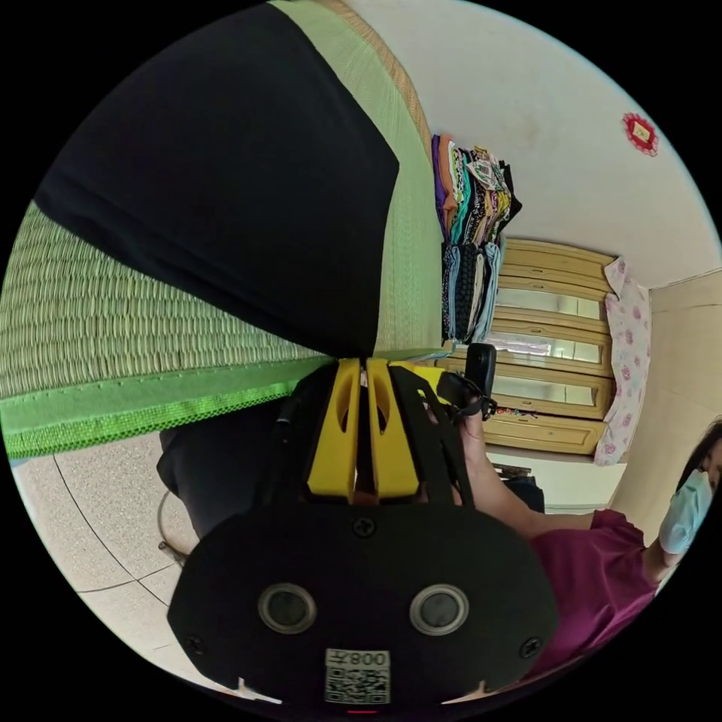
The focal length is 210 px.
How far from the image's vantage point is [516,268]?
5.169ft

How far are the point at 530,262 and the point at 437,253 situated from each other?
153.4 cm

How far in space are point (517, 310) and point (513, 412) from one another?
100.9 centimetres

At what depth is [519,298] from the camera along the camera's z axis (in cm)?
166.4

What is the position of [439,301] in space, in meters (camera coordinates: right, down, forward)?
(0.337, -0.298, 0.881)

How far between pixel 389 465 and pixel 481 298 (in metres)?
1.071

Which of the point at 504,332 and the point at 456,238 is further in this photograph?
the point at 504,332

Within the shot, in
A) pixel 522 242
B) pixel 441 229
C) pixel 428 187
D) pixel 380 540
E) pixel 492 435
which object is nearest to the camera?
pixel 380 540

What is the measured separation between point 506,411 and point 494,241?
1638 millimetres

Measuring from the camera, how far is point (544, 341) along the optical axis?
5.272 ft

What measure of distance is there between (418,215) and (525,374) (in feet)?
6.508

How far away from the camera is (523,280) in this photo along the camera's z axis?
1.571 metres

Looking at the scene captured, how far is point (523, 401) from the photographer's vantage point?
1734 mm

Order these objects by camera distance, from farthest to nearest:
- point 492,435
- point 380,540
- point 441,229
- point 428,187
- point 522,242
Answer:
point 492,435 > point 522,242 > point 441,229 > point 428,187 > point 380,540

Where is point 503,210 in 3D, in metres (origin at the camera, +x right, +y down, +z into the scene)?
(0.622, -0.703, 0.657)

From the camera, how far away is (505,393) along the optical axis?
73.64 inches

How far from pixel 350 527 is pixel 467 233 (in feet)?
4.117

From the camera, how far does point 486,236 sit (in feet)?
2.880

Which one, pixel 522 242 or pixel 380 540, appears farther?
pixel 522 242

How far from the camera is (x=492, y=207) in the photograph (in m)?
0.672

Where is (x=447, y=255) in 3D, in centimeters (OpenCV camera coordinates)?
(42.2, -57.1, 92.7)

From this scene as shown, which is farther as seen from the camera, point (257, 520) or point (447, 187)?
point (447, 187)

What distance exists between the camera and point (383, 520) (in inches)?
1.91
